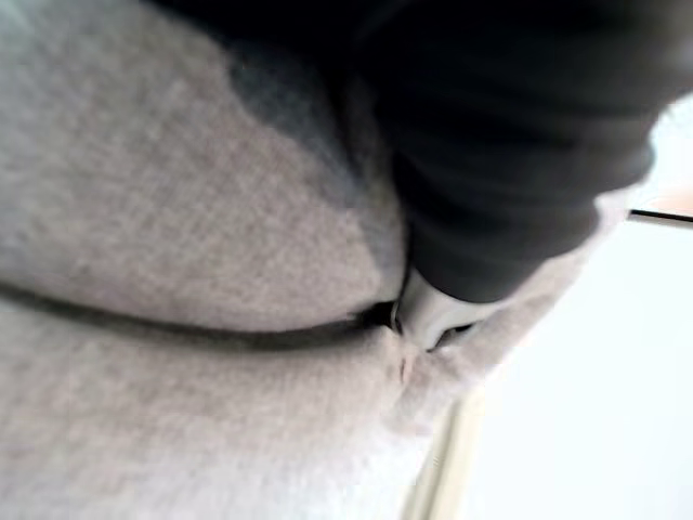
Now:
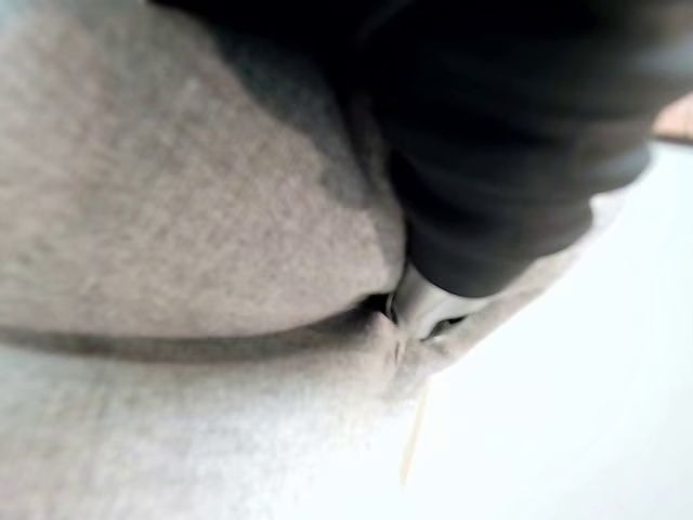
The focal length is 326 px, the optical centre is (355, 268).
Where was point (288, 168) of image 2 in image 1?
moved
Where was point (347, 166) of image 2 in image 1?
moved
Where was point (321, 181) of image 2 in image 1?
moved
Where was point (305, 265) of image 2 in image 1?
moved
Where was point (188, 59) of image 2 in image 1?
moved
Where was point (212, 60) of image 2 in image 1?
moved
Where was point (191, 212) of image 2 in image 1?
moved
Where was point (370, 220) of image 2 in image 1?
moved
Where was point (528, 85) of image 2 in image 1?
on the gripper
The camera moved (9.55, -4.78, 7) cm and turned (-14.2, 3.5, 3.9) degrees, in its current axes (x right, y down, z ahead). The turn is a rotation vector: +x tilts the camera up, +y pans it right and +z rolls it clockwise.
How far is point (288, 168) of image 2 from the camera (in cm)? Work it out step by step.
Same point in image 1: it moved, so can't triangulate
Depth by eye ≈ 6.3 cm
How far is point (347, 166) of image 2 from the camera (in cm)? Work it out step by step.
Same point in image 1: it moved, so can't triangulate
Depth by eye ≈ 6.6 cm
